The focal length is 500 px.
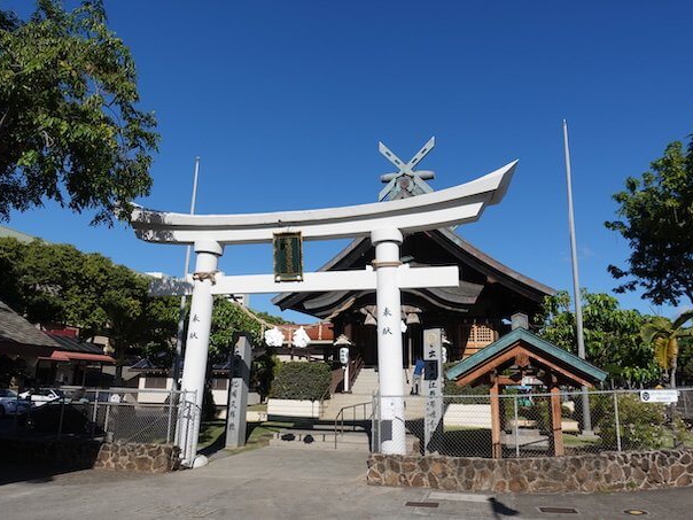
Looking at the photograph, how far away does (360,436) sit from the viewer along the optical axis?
16118mm

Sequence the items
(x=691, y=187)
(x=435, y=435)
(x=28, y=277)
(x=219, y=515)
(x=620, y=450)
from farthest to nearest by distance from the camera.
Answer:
1. (x=28, y=277)
2. (x=691, y=187)
3. (x=435, y=435)
4. (x=620, y=450)
5. (x=219, y=515)

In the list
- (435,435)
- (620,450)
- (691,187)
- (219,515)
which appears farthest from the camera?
(691,187)

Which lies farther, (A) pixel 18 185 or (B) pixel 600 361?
(B) pixel 600 361

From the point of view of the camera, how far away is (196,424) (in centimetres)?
1248

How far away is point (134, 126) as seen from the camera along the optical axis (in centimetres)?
1187

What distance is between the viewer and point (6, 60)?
30.8 feet

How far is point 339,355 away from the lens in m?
24.1

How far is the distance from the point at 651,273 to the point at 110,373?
57217mm

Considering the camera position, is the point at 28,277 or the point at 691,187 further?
the point at 28,277

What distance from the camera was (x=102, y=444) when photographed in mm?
12161

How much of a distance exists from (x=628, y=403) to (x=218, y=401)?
31.1 metres

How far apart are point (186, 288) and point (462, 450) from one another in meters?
8.46

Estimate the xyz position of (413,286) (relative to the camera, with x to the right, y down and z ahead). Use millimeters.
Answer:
(1590, 623, 11749)

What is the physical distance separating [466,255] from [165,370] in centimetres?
2790

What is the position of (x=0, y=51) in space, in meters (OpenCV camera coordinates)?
(-6.74, -4.07, 9.93)

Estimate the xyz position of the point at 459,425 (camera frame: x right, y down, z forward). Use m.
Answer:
(4.30, 6.28, 18.86)

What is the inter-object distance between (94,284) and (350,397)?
657 inches

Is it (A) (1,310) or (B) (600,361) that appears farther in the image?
(B) (600,361)

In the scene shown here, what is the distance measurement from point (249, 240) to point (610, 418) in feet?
32.9

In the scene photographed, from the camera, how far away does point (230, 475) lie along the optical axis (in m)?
11.4

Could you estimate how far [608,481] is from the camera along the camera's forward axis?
365 inches

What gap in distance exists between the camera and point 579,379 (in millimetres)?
10413
